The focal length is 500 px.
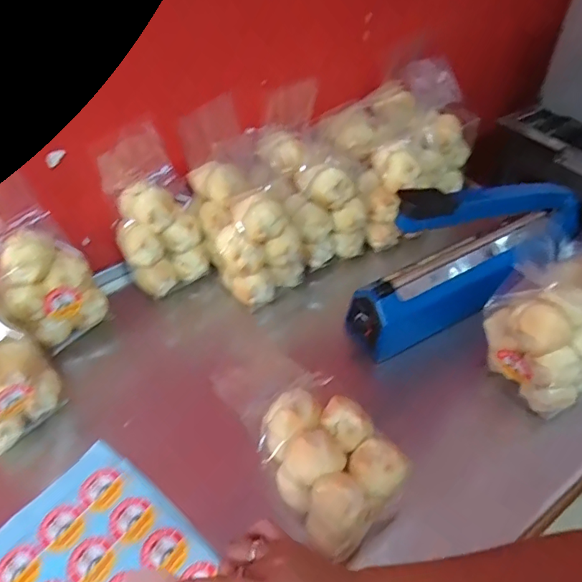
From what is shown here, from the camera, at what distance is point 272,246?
25.19 inches

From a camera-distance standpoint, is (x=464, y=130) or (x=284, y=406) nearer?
(x=284, y=406)

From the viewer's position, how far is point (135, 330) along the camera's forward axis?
0.701m

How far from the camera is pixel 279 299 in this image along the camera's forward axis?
2.292 feet

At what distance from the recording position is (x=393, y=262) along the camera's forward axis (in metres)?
0.758

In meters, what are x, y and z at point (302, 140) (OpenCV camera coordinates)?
(0.015, -0.208, 0.685)

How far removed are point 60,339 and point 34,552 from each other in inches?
9.84

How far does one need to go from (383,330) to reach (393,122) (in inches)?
13.87

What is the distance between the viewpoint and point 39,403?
0.562 metres

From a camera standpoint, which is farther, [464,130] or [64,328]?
[464,130]

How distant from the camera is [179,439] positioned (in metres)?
0.664

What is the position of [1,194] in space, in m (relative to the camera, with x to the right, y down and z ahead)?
(-0.332, -0.111, 0.571)

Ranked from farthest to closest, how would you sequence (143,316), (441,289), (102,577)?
(143,316) → (441,289) → (102,577)

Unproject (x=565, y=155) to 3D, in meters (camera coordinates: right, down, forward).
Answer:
(0.484, -0.239, 0.876)

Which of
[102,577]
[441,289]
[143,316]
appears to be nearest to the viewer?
[102,577]

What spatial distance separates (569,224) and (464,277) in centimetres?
17.7

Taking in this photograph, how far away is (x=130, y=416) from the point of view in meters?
0.667

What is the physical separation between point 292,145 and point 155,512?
1.587 ft

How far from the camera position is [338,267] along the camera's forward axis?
0.741 m

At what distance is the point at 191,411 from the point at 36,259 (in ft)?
0.901

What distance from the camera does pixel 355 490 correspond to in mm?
435

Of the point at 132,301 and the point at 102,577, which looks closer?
the point at 102,577

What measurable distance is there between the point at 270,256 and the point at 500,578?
424mm
